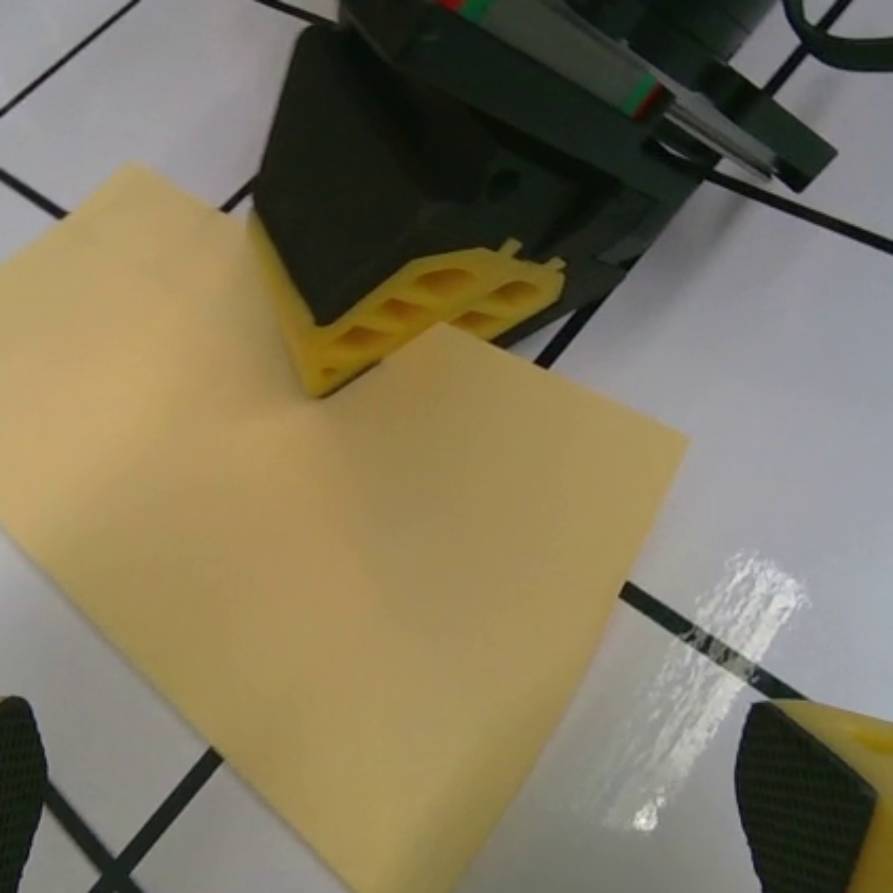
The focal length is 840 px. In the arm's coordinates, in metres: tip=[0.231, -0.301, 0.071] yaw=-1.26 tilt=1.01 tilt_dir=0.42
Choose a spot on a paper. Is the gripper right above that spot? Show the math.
Paper: at (278, 559)
Going straight down, the gripper lands at: (449, 808)
Gap right in the picture ≈ -0.034 m
Gap up in the picture ≈ 0.049 m
Picture right, in the arm's axes = (cos(yaw), sin(yaw)) = (cos(-1.26), sin(-1.26)) = (0.306, -0.952)
Picture up, in the arm's axes = (-sin(yaw), cos(yaw)) = (0.952, 0.306)
Move = gap right × picture right + gap up × picture up = -0.034 × (0.306, -0.952) + 0.049 × (0.952, 0.306) = (0.036, 0.047) m
Target = tip + move = (0.231, -0.301) + (0.036, 0.047) = (0.267, -0.254) m
Distance to move = √(0.036² + 0.047²) = 0.059 m
Lined up (within 0.02 m)? 0.059 ≥ 0.02, so no
